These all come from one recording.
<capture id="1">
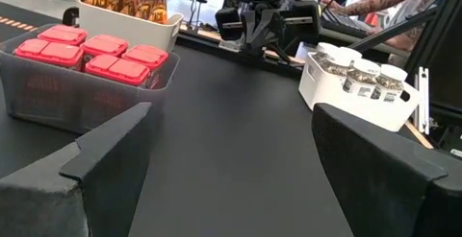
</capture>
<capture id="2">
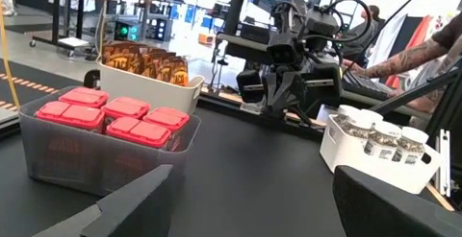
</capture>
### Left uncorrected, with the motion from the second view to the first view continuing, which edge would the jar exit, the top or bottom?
top

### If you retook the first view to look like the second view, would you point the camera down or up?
up

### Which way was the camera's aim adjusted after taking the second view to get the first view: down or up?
down

